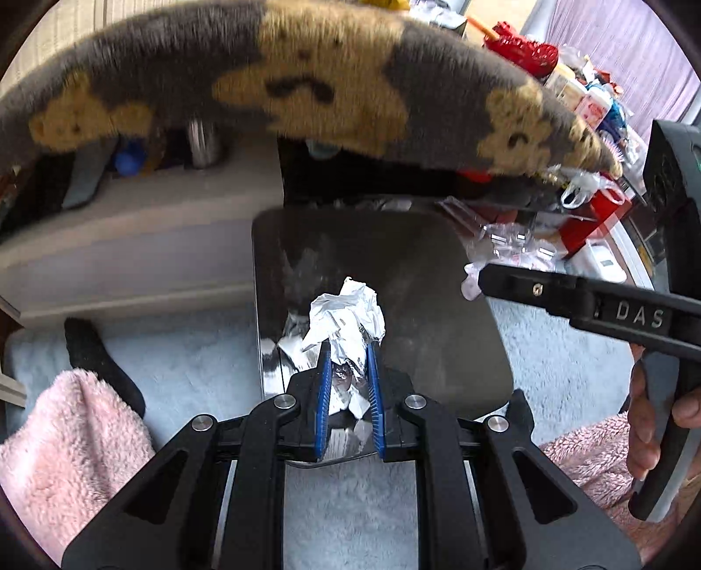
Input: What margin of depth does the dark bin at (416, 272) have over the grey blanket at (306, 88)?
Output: 92 millimeters
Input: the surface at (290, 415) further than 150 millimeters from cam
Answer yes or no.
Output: no
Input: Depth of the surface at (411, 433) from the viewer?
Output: 66 millimeters
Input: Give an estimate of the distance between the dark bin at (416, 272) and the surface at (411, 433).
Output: 163 millimeters
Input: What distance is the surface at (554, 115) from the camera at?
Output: 161 millimeters
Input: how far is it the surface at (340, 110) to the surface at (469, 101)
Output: 95 millimeters
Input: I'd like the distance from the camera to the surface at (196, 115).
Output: 117 millimeters
